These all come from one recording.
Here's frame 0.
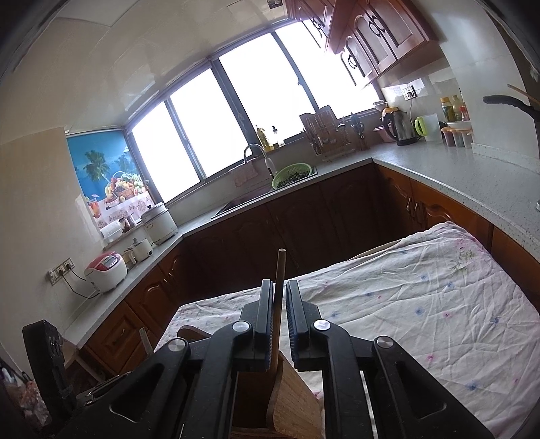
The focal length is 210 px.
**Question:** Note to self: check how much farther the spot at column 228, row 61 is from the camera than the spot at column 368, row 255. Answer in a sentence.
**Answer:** Taking the spot at column 368, row 255 as the reference, the spot at column 228, row 61 is farther away by 1.098m.

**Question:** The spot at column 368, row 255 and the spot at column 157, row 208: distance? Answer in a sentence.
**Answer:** Measured point to point, the spot at column 368, row 255 and the spot at column 157, row 208 are 1.663m apart.

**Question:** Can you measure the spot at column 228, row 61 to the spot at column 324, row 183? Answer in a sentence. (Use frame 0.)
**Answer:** Measured point to point, the spot at column 228, row 61 and the spot at column 324, row 183 are 1.640m apart.

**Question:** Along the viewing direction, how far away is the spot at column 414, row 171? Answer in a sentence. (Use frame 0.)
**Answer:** By my estimate, the spot at column 414, row 171 is 0.584m from the camera.

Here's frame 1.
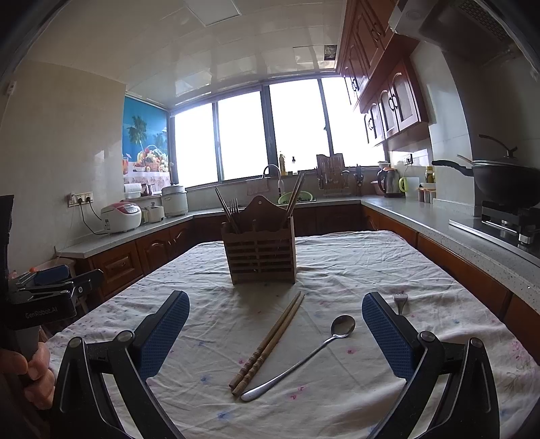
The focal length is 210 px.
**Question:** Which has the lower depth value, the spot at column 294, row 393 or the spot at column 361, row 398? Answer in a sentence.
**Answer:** Of the spot at column 294, row 393 and the spot at column 361, row 398, the camera is closer to the spot at column 361, row 398.

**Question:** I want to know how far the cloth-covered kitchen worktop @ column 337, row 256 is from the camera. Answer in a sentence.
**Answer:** The range from the camera to the cloth-covered kitchen worktop @ column 337, row 256 is 0.542m.

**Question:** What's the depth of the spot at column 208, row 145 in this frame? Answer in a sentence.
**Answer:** The z-distance from the camera to the spot at column 208, row 145 is 2.359m.

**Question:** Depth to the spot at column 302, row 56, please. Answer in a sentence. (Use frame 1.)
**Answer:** The spot at column 302, row 56 has a depth from the camera of 1.539m.

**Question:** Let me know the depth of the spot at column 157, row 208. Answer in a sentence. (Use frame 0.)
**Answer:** The depth of the spot at column 157, row 208 is 1.552m.

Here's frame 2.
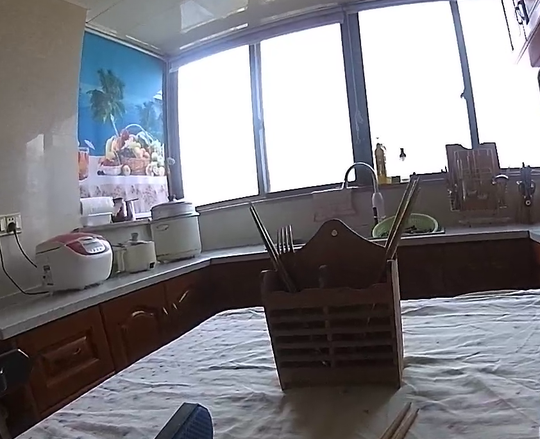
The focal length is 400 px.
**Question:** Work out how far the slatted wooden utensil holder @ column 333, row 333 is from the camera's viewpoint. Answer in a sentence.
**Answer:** The camera is separated from the slatted wooden utensil holder @ column 333, row 333 by 0.404m.

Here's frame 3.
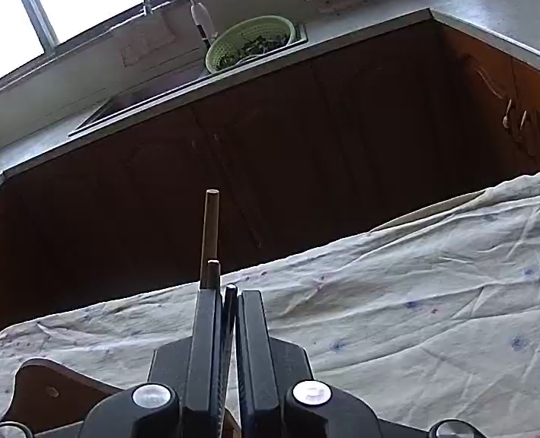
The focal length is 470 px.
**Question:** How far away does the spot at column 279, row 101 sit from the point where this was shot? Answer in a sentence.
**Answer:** Measured from the camera, the spot at column 279, row 101 is 1.245m away.

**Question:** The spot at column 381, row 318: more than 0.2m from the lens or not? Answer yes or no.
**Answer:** yes

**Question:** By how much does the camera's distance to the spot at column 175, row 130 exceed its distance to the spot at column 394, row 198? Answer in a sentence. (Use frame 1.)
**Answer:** From the camera, the spot at column 175, row 130 is more distant than the spot at column 394, row 198 by 1.052m.

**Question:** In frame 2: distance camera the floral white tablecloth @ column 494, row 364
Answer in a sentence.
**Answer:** Seen from the camera, the floral white tablecloth @ column 494, row 364 lies at a depth of 0.373m.

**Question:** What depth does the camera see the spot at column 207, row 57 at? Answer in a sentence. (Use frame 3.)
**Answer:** The spot at column 207, row 57 lies at roughly 1.456m from the camera.

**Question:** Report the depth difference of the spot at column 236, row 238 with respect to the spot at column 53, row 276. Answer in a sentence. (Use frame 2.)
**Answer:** Behind the spot at column 53, row 276, at a greater camera distance, sits the spot at column 236, row 238, by 1.089m.

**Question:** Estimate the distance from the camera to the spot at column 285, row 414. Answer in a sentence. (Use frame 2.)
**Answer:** Seen from the camera, the spot at column 285, row 414 lies at a depth of 0.362m.

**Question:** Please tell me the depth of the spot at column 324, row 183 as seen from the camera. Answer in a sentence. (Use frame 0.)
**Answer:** The distance from the camera to the spot at column 324, row 183 is 1.172m.

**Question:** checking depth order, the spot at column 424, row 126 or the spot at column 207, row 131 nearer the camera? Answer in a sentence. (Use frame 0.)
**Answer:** Comparing the spot at column 424, row 126 with the spot at column 207, row 131, the nearer to the camera is the spot at column 424, row 126.

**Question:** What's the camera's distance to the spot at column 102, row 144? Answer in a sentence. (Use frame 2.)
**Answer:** Seen from the camera, the spot at column 102, row 144 lies at a depth of 2.201m.

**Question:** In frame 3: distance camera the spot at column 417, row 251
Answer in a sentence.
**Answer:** The depth of the spot at column 417, row 251 is 0.427m.

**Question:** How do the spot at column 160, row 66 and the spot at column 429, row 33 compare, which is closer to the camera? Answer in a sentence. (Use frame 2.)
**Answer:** Of the spot at column 160, row 66 and the spot at column 429, row 33, nearest the camera position is the spot at column 429, row 33.

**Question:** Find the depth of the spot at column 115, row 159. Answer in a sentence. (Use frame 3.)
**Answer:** From the lens, the spot at column 115, row 159 is about 1.351m away.

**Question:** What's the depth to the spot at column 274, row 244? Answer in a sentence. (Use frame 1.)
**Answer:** The spot at column 274, row 244 appears at a camera distance of 0.416m.

